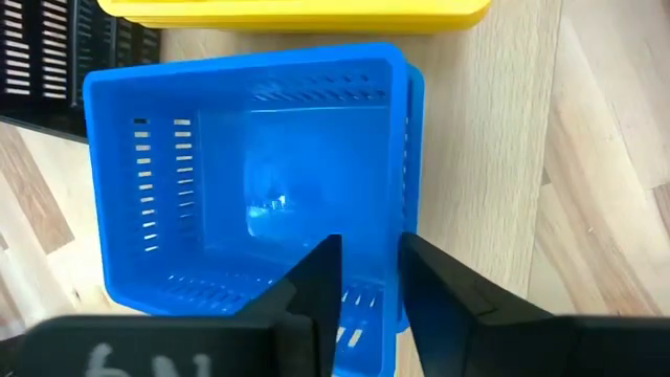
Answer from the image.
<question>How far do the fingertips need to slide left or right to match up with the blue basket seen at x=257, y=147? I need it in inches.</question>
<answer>2.4 in to the left.</answer>
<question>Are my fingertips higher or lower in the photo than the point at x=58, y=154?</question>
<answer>Lower.</answer>
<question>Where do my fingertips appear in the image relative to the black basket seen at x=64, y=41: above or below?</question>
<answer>Below.</answer>
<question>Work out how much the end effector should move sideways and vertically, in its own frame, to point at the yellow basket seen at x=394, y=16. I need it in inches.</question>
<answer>0.3 in to the right, 2.8 in up.</answer>
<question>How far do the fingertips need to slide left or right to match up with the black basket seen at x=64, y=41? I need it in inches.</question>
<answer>9.3 in to the left.</answer>
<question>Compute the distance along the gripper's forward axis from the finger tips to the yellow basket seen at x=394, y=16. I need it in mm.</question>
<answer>30 mm.</answer>
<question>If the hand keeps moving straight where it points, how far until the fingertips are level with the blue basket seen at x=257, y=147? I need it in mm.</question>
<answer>107 mm.</answer>
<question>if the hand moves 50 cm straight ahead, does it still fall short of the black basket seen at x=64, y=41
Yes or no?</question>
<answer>No.</answer>
